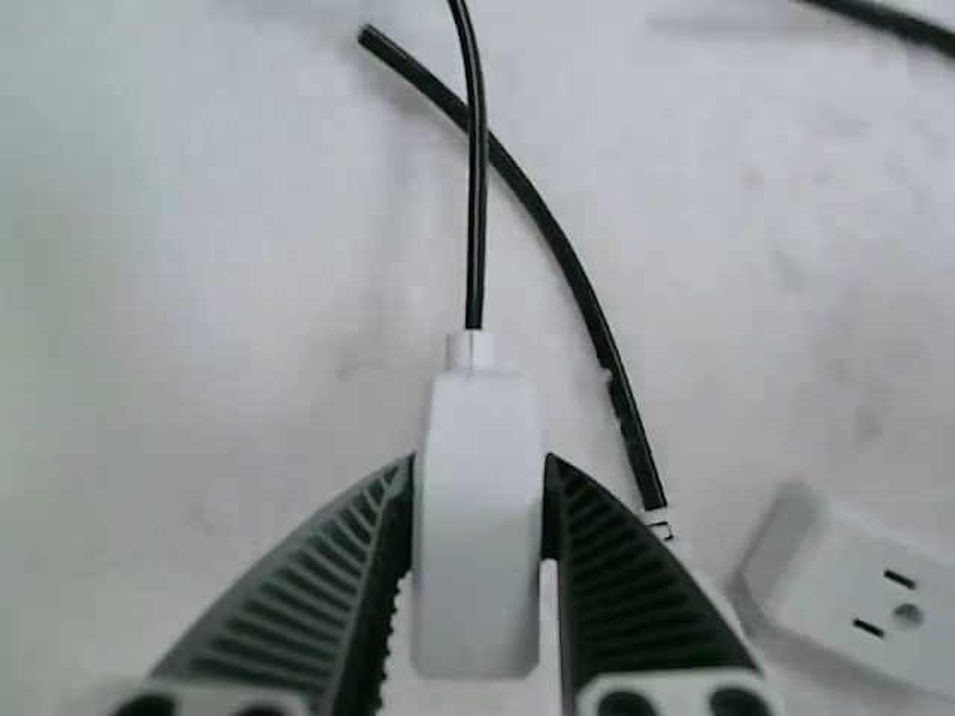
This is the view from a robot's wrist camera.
How wide does the white two-prong plug measure?
(A) 3.8cm
(B) 2.1cm
B
Pick the nearer of the white two-prong plug and the white outlet socket.
(A) the white two-prong plug
(B) the white outlet socket
A
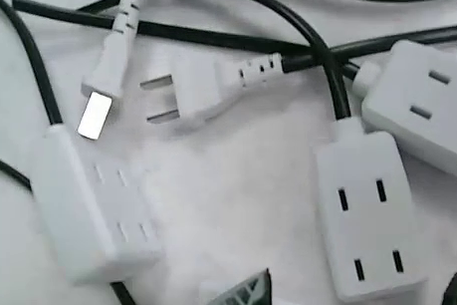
How wide does the white outlet block measure?
(A) 2.7cm
(B) 5.7cm
(C) 1.3cm
(D) 0.6cm
A
